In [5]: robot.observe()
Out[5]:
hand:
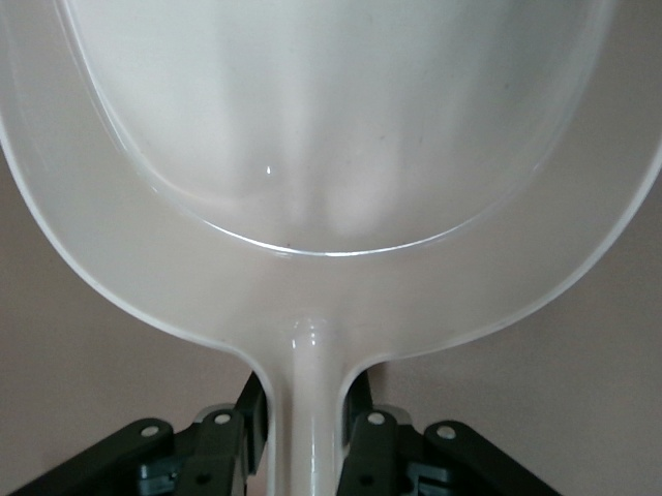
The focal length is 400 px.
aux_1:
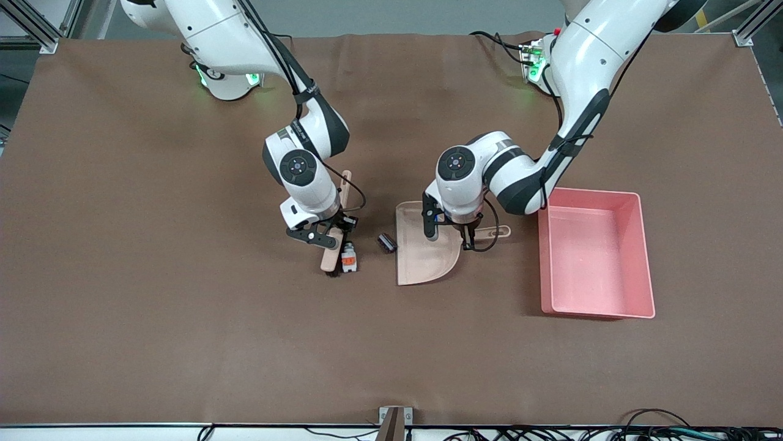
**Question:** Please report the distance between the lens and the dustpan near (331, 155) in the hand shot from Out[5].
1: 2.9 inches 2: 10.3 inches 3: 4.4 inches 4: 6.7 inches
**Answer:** 4

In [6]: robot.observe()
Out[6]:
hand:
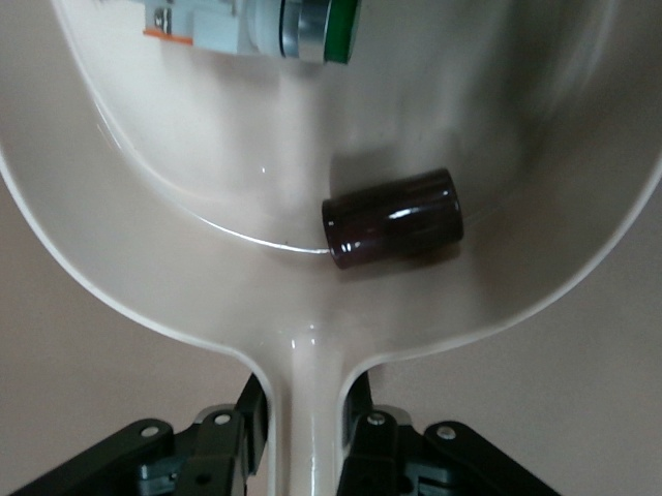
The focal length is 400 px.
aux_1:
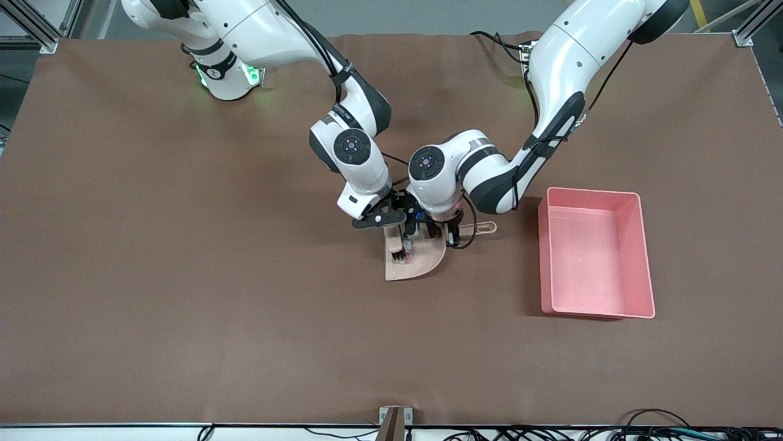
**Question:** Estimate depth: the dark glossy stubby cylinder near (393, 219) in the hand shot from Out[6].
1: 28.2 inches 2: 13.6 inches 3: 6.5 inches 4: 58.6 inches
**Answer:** 3

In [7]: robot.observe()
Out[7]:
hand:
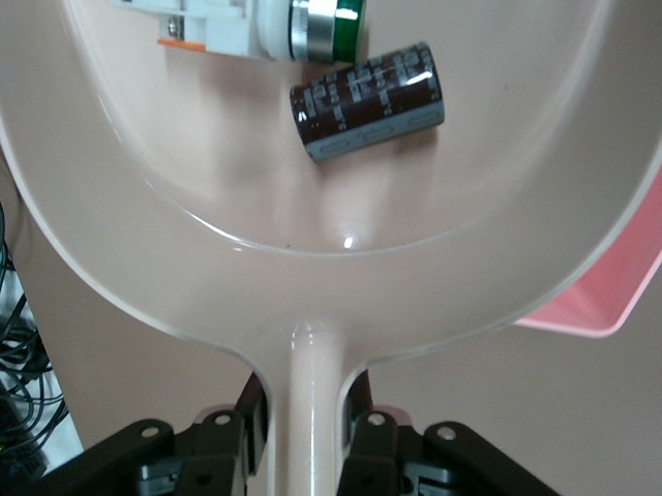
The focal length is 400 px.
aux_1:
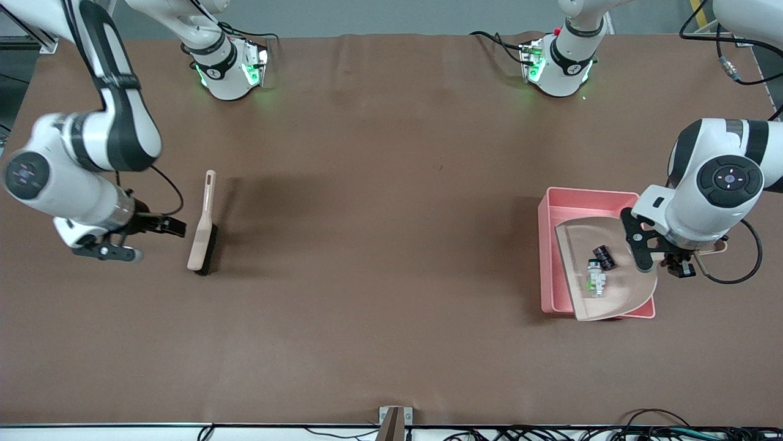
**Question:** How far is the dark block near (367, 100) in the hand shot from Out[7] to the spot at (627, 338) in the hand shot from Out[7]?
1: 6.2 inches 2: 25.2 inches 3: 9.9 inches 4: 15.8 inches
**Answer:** 4

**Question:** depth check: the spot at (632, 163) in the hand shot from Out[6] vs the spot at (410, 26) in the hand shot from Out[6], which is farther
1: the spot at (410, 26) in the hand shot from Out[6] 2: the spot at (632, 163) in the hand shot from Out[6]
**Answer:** 1

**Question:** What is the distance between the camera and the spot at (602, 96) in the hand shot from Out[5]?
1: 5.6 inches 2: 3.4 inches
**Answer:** 1

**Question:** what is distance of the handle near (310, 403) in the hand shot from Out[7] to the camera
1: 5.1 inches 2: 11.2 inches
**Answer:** 1

